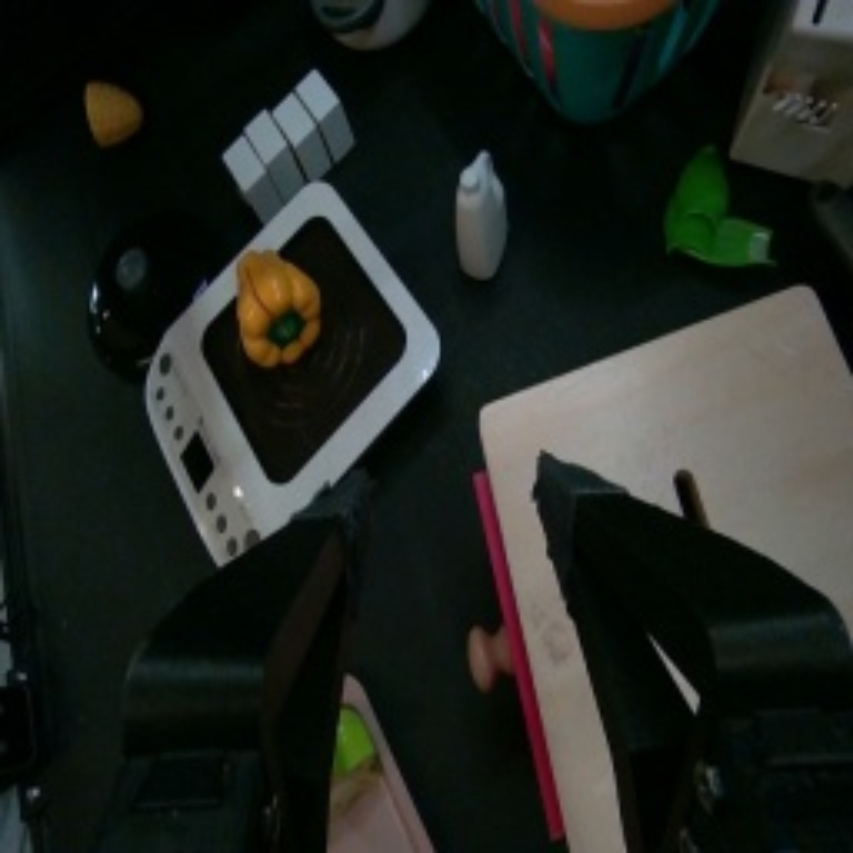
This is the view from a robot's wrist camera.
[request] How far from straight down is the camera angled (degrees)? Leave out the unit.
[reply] 23
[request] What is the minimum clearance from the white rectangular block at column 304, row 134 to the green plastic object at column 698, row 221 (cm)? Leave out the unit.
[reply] 25
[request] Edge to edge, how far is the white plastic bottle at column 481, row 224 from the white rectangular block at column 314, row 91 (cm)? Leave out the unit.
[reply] 13
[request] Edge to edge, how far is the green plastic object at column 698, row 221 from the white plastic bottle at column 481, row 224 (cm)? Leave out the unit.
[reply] 11
